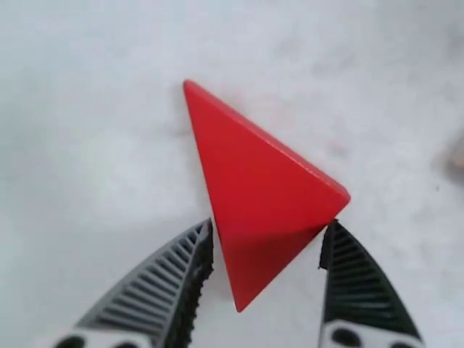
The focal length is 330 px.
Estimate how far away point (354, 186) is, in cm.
12.7
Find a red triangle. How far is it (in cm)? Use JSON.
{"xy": [272, 201], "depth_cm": 12.1}
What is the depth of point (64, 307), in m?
0.156
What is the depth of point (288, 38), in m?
0.107
